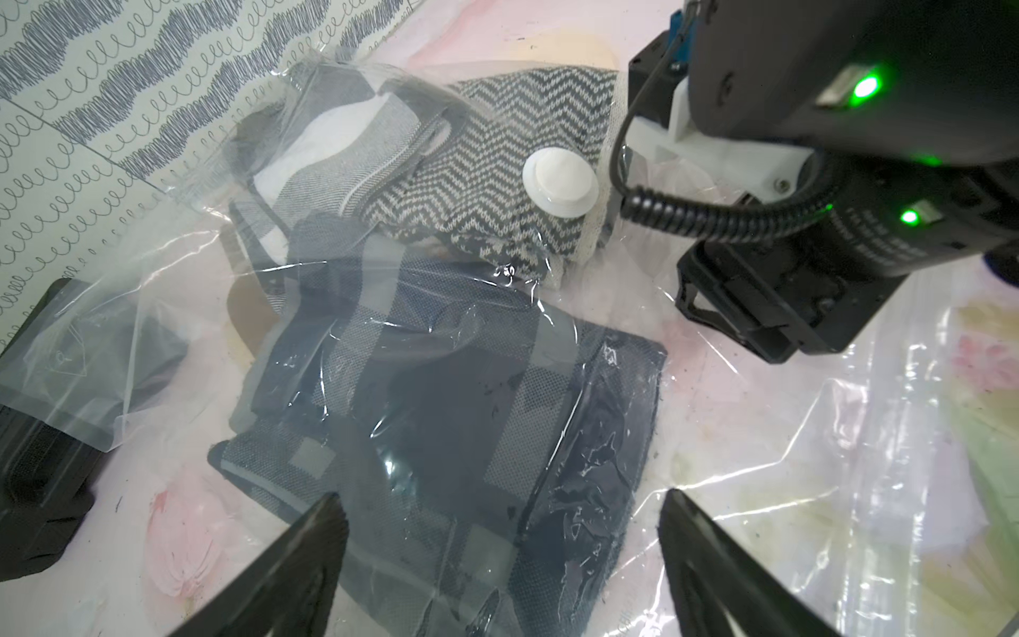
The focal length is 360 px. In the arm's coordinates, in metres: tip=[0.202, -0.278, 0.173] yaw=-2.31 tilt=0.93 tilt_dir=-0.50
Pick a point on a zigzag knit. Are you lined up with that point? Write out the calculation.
Zigzag knit: at (496, 159)
Where the gripper would land if it went straight down: (576, 494)
Gap right in the picture ~ -0.036 m
Gap up in the picture ~ 0.220 m
Picture right, in the arm's axes = (cos(yaw), sin(yaw)) = (cos(-2.31), sin(-2.31)) = (-0.674, -0.739)
Picture up, in the arm's axes = (-sin(yaw), cos(yaw)) = (0.739, -0.674)
Move = gap right * picture right + gap up * picture up = -0.036 * (-0.674, -0.739) + 0.220 * (0.739, -0.674) = (0.187, -0.122) m
Goal = tip + move = (0.202, -0.278) + (0.187, -0.122) = (0.389, -0.400) m
Distance to move = sqrt(0.187**2 + (-0.122)**2) = 0.223 m
Lined up (within 0.02 m)? 0.223 >= 0.02, so no
